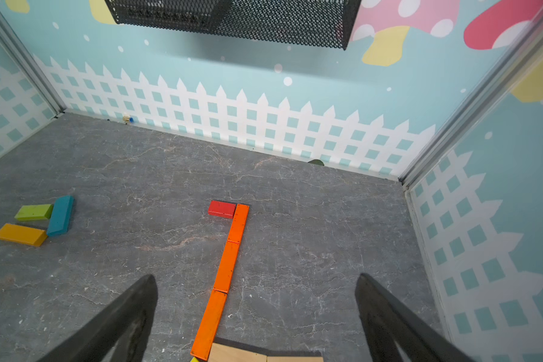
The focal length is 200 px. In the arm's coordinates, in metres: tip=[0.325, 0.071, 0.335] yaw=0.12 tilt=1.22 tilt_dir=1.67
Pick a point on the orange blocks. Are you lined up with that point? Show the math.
Orange blocks: at (226, 266)
Going straight down, the gripper lands at: (247, 353)
Offset right in the picture ≈ -0.047 m
Offset up in the picture ≈ 0.126 m
Picture right, in the arm's axes = (cos(yaw), sin(yaw)) = (cos(0.12), sin(0.12)) = (0.993, 0.120)
Picture up, in the arm's axes = (-sin(yaw), cos(yaw)) = (-0.120, 0.993)
Move = offset right × picture right + offset up × picture up = -0.047 × (0.993, 0.120) + 0.126 × (-0.120, 0.993) = (-0.062, 0.119) m
Goal = tip + move = (0.325, 0.071) + (-0.062, 0.119) = (0.263, 0.190) m
Distance to move = √((-0.062)² + 0.119²) = 0.134 m
Lined up (within 0.02 m)? 0.134 ≥ 0.02, so no
